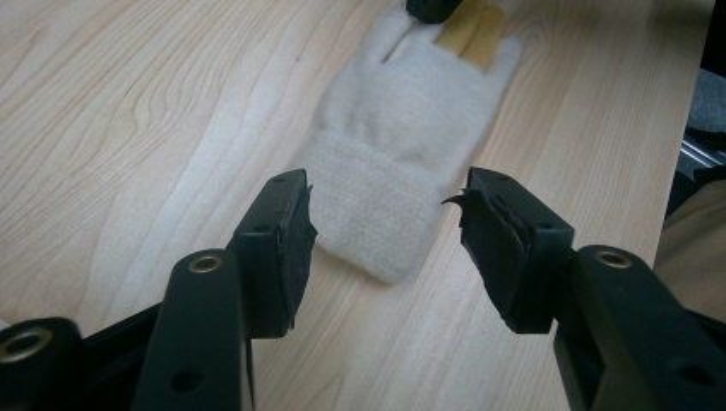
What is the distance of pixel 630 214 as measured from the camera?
8.50 inches

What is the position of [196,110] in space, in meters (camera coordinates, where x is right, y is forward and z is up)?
(-0.089, 0.197, 0.051)

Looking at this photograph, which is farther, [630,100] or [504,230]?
[630,100]

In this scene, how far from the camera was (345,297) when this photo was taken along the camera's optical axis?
17.5 centimetres

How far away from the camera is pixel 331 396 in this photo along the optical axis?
6.30 inches

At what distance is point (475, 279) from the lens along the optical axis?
0.616 feet

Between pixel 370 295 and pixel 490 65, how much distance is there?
0.501ft

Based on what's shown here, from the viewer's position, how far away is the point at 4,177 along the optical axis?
171mm

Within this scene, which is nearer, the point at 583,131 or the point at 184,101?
the point at 184,101

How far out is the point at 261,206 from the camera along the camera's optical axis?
89 millimetres

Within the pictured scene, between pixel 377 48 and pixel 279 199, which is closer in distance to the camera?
pixel 279 199

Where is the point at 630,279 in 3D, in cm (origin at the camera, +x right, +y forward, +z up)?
(4.9, 6.7, -1.3)

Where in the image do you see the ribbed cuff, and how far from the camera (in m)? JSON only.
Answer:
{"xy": [368, 206], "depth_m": 0.173}

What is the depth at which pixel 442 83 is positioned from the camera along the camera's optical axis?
7.89 inches

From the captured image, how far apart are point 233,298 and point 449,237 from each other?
145mm

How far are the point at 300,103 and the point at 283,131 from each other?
2.0 centimetres

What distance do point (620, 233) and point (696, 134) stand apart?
44.68 inches

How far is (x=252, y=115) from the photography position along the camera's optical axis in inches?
7.92
